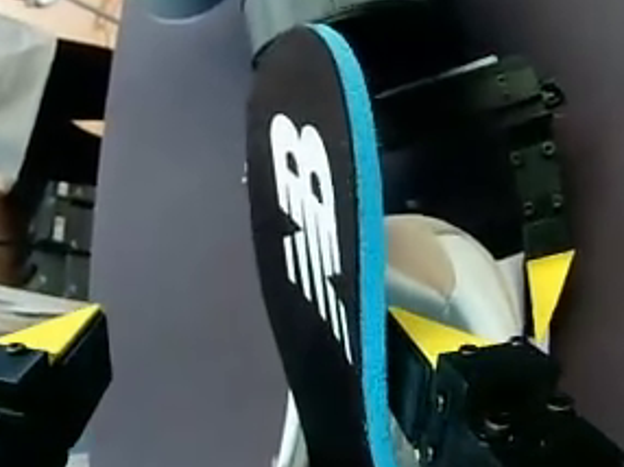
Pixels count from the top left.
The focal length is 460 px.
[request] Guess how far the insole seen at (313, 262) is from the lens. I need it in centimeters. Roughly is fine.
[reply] Depth: 11 centimeters.
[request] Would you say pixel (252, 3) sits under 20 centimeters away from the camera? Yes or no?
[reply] Yes
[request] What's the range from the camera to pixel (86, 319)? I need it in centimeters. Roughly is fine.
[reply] 11 centimeters, roughly.
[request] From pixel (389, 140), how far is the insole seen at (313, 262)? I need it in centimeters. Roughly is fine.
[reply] I'd say 11 centimeters.
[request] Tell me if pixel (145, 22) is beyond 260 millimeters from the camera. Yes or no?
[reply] Yes
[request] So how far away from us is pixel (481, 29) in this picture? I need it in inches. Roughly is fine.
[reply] Close to 9 inches.
